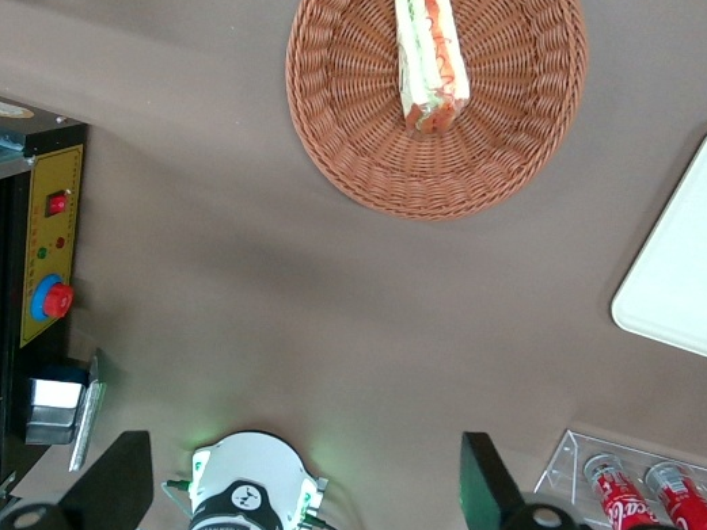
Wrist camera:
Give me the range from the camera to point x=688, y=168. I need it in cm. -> 58.7cm
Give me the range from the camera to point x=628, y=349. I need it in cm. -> 67.1cm
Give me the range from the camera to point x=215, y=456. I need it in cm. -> 72.2cm
